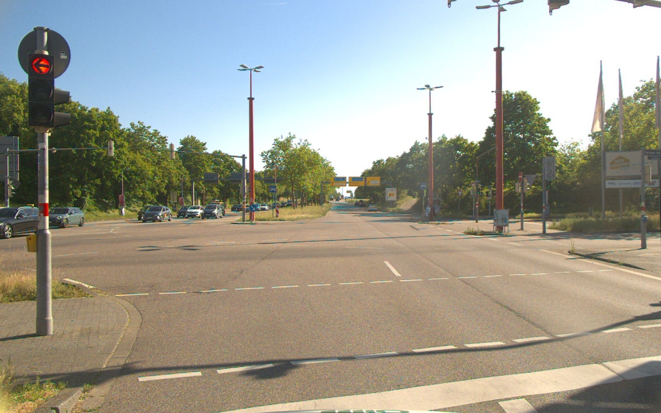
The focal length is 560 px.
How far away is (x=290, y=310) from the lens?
8.32m

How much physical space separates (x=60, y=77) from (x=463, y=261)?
37.5 ft

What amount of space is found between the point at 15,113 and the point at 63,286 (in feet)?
255

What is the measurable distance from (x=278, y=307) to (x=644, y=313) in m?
5.49

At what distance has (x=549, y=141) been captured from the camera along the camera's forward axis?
216 ft

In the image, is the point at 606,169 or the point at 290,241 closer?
the point at 290,241

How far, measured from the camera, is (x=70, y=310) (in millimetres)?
8328

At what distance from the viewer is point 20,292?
934 cm

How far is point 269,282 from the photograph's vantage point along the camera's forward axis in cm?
1131

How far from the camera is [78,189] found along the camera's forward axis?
64.0 metres

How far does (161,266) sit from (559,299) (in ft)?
30.1

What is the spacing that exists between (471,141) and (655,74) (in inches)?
1553

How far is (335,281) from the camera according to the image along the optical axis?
11369 mm

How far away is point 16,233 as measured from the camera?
1087 inches

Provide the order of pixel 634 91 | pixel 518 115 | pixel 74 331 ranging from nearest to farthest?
pixel 74 331 → pixel 634 91 → pixel 518 115

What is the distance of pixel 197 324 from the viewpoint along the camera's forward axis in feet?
24.3

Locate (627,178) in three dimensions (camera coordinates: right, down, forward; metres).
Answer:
(18.21, -1.44, 34.66)

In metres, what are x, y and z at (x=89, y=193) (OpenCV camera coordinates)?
(-29.86, -1.06, 67.28)

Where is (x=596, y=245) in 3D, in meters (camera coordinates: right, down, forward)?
(10.03, 1.55, 21.40)

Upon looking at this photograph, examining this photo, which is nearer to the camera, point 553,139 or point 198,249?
point 198,249

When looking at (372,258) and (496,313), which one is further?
(372,258)

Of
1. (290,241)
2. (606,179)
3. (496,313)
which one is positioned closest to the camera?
(496,313)

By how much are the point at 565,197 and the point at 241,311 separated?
2606 inches
